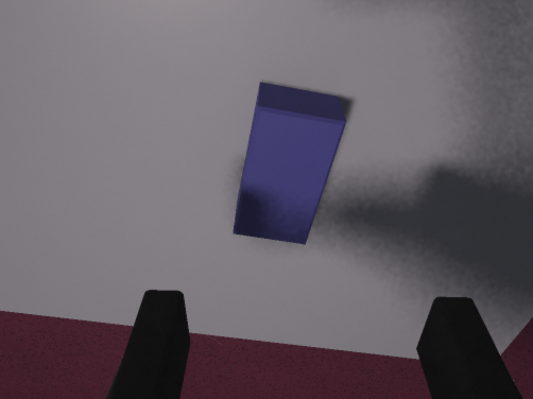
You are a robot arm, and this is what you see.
| end effector centering move for the point at (514, 140) (centimeters) | 8 to the right, then 1 up |
| side offset from the gripper to the point at (34, 321) (centimeters) | 14 to the left |
| in-hand camera vertical offset from the tool axis to the point at (53, 122) (centimeters) | 2 up |
| jaw tips to the block near (287, 162) forward along the gripper's pointing direction (centimeters) | 5 |
| the point at (514, 140) depth value (centimeters) | 15 |
